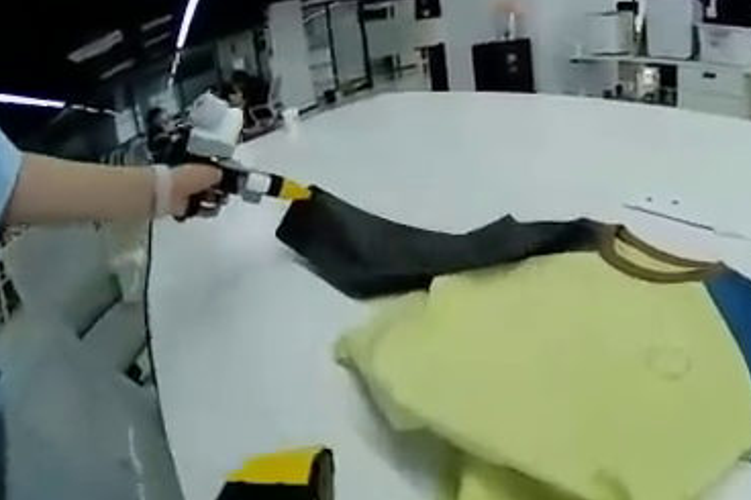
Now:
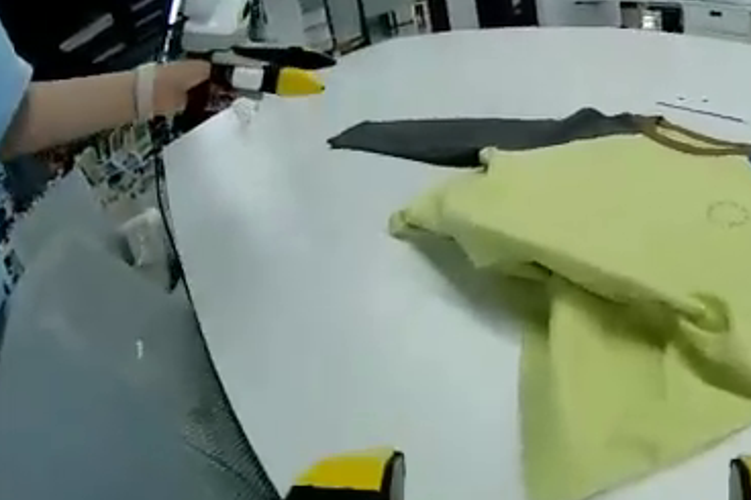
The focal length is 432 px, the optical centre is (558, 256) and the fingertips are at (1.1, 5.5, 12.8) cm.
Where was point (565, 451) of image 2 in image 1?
out of view
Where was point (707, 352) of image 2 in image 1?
out of view
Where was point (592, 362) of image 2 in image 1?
out of view
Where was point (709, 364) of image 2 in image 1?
out of view
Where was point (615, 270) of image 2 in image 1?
[522, 456]
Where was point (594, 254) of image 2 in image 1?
[508, 430]
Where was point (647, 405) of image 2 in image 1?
out of view
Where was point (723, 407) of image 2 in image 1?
out of view
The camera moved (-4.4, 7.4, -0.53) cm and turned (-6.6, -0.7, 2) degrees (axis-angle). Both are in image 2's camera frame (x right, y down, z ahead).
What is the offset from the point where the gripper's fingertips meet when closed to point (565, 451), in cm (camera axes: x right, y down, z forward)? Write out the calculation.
In image 1: out of view, so can't triangulate
Depth by eye ≈ 17.7 cm
Right of the camera ≈ 0.3 cm
Down from the camera ≈ 8.6 cm
Offset = (right, down, depth) - fingertips = (0.3, 8.6, 17.7) - (1.1, 5.5, 12.8) = (-0.8, 3.1, 4.9) cm
Between the fingers? no
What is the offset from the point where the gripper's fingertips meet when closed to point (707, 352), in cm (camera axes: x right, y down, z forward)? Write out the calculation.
In image 1: out of view, so can't triangulate
Depth by eye ≈ 20.5 cm
Right of the camera ≈ 7.5 cm
Down from the camera ≈ 4.8 cm
Offset = (right, down, depth) - fingertips = (7.5, 4.8, 20.5) - (1.1, 5.5, 12.8) = (6.4, -0.7, 7.7) cm
Between the fingers? no
